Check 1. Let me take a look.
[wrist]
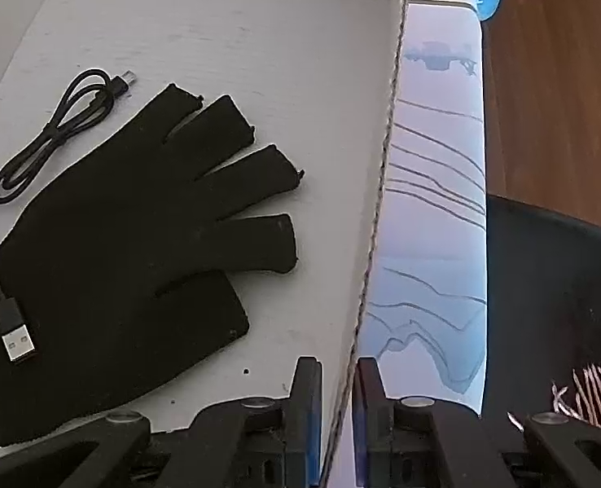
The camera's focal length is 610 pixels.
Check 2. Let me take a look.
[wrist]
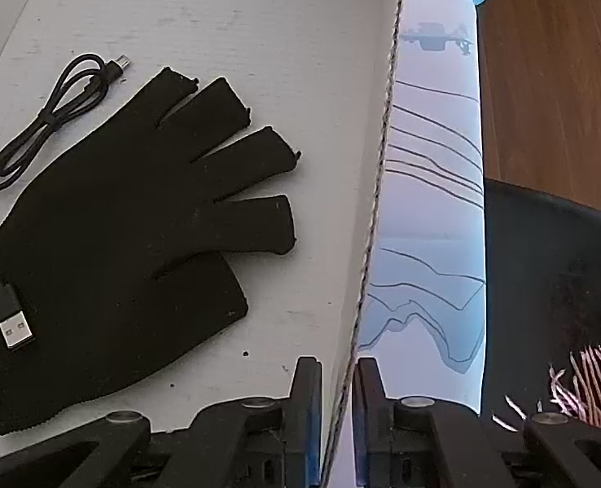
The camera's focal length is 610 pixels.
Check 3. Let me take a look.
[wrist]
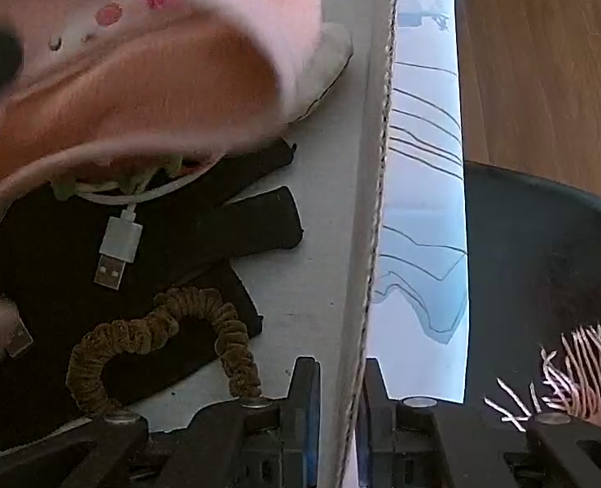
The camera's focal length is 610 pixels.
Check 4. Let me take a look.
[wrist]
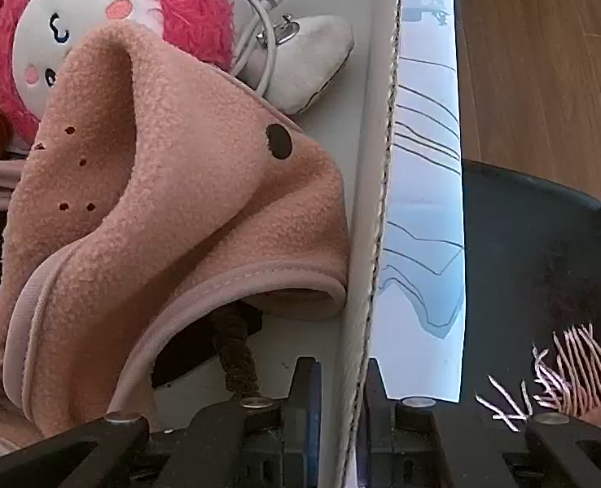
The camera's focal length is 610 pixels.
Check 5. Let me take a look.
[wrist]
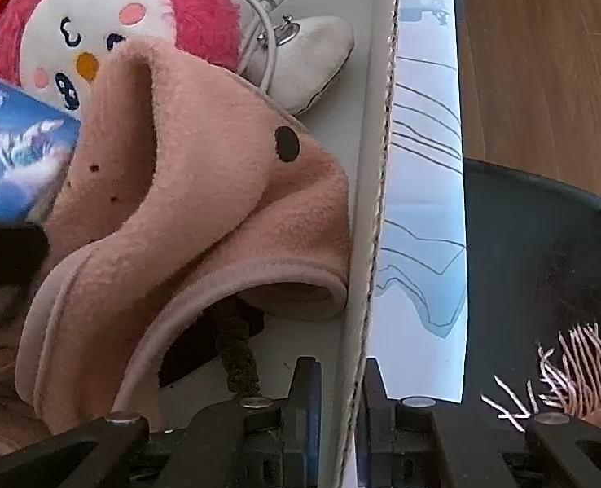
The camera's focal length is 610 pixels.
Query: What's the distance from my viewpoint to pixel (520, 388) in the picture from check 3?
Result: The camera is 51.0cm from pixel (520, 388) in the picture from check 3.
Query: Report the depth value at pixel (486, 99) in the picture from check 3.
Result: It's about 111.4cm away.
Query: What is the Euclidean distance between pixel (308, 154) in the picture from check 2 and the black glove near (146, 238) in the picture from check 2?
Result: They're about 7.6cm apart.
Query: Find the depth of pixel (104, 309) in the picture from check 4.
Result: Estimated at 13.8cm.
